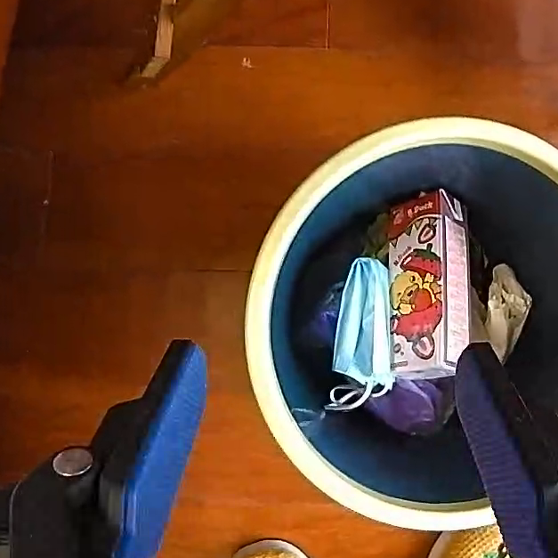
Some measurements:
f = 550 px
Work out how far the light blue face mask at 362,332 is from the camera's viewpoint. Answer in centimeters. 36.1 centimeters
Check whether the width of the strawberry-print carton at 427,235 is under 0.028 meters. No
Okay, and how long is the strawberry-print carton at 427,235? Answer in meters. 0.130 meters
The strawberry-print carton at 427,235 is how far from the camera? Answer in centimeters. 37.3 centimeters
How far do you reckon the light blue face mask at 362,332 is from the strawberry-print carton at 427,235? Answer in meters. 0.080 meters
